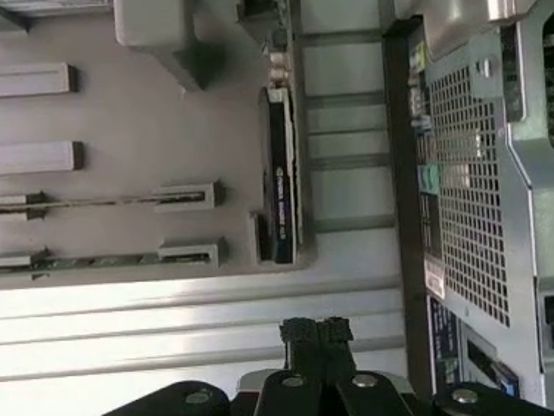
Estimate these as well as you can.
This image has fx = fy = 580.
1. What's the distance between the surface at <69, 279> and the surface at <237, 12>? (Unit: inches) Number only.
7.6
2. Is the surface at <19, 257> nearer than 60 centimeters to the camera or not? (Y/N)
Y
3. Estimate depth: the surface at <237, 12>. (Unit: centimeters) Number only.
33.6
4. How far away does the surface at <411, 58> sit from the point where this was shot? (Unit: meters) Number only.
0.343
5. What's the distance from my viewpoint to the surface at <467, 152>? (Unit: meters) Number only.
0.265
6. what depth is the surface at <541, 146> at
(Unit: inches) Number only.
8.5
